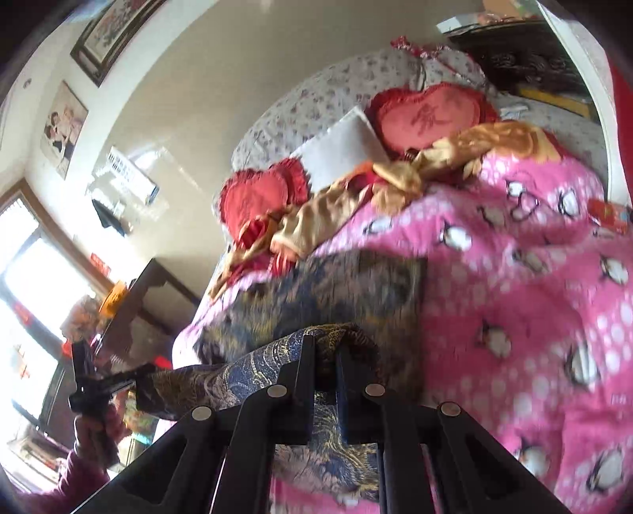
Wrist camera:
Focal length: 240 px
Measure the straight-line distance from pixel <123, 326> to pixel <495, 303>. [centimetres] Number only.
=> 185.5
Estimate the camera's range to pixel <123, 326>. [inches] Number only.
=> 48.9
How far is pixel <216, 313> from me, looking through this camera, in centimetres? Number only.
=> 54.1
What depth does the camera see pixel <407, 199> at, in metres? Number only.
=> 0.349
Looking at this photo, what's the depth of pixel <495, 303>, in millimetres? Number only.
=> 214
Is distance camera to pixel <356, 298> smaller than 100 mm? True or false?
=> False
